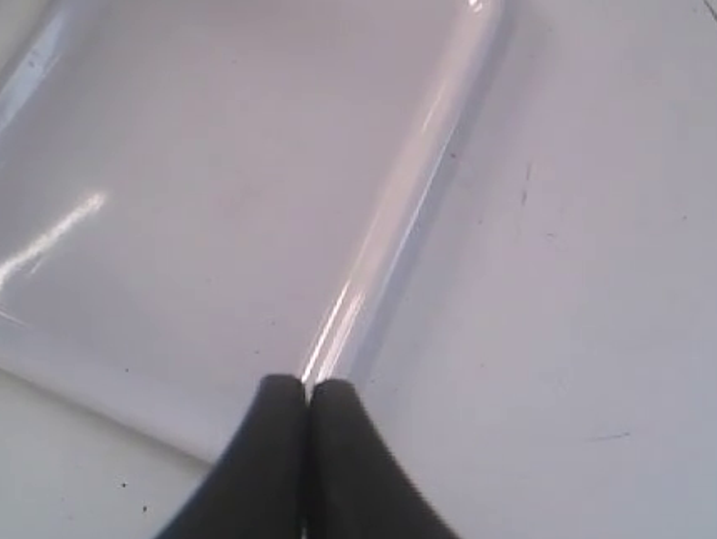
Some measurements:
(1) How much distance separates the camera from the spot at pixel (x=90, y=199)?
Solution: approx. 0.379 meters
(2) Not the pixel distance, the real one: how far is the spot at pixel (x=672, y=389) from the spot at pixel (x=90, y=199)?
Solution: approx. 0.269 meters
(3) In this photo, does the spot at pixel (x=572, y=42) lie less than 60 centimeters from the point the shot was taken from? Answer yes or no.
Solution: yes
